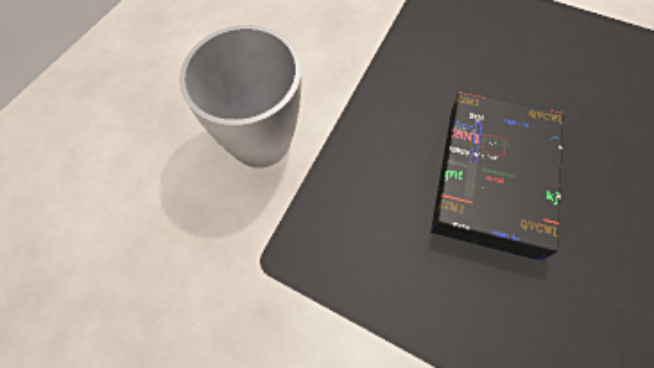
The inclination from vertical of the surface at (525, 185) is 90°.
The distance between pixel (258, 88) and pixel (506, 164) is 19 cm.
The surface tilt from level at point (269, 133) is 84°.
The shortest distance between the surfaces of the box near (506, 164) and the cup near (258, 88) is 11 cm.
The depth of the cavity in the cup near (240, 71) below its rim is 9 cm.
